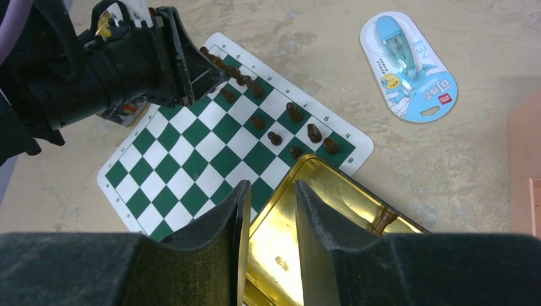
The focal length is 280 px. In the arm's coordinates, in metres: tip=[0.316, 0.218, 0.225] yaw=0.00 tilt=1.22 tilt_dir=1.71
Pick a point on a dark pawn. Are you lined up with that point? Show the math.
Dark pawn: at (275, 138)
Going straight down, the gripper lands at: (334, 217)
Offset right in the image ≈ -0.070 m
Offset up in the image ≈ 0.104 m
Image right, in the arm's axes = (cos(yaw), sin(yaw)) = (cos(0.00), sin(0.00)) = (1.000, 0.000)
Image up, in the arm's axes = (-sin(yaw), cos(yaw)) = (0.000, 1.000)
Move = offset right · image right + offset up · image up = -0.070 · (1.000, 0.000) + 0.104 · (0.000, 1.000) = (-0.070, 0.104) m
Goal = tip + move = (0.316, 0.218) + (-0.070, 0.104) = (0.246, 0.322) m
Distance to move = √((-0.070)² + 0.104²) = 0.125 m
Lined up (within 0.02 m)? 0.125 ≥ 0.02, so no
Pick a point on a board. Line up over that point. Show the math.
Board: at (194, 148)
Going straight down, the gripper lands at: (334, 217)
Offset right in the image ≈ -0.207 m
Offset up in the image ≈ 0.110 m
Image right, in the arm's axes = (cos(yaw), sin(yaw)) = (cos(0.00), sin(0.00)) = (1.000, 0.000)
Image up, in the arm's axes = (-sin(yaw), cos(yaw)) = (0.000, 1.000)
Move = offset right · image right + offset up · image up = -0.207 · (1.000, 0.000) + 0.110 · (0.000, 1.000) = (-0.207, 0.110) m
Goal = tip + move = (0.316, 0.218) + (-0.207, 0.110) = (0.109, 0.328) m
Distance to move = √((-0.207)² + 0.110²) = 0.234 m
Already lined up (within 0.02 m)? 0.234 ≥ 0.02, so no
